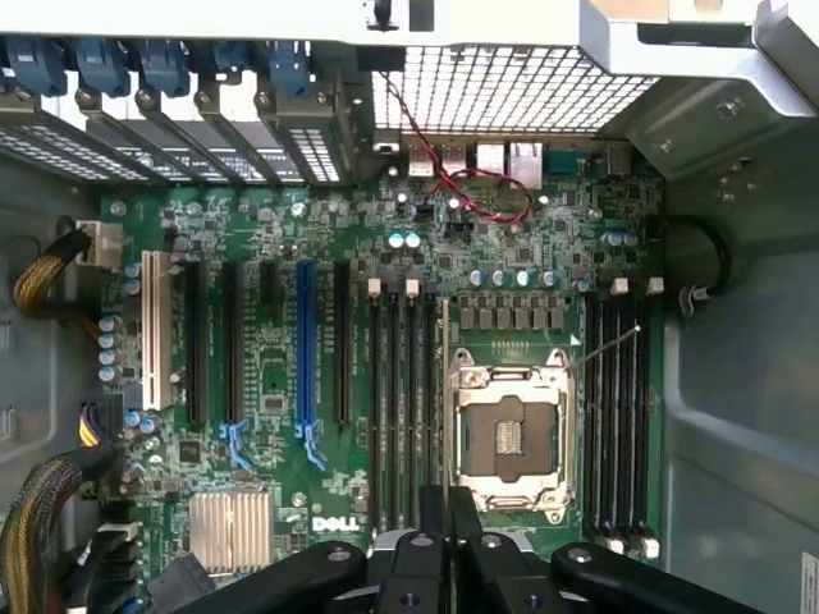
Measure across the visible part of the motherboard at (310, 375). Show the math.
Real size ≈ 32.2 cm
Edge pixels: (104, 386), (661, 359)
Size in pixels = √((661 − 104)² + (386 − 359)²) = 558 px
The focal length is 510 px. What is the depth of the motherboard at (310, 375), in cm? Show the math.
Distance from the camera = focal length × real size / size in pixels = 510 × 32.2 / 558 = 29.4 cm
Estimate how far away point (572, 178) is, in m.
0.292
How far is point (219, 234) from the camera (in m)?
0.285
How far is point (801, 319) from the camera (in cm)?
19.5
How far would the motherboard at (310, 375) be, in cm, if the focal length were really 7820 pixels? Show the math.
Distance from the camera = focal length × real size / size in pixels = 7820 × 32.2 / 558 = 451.3 cm
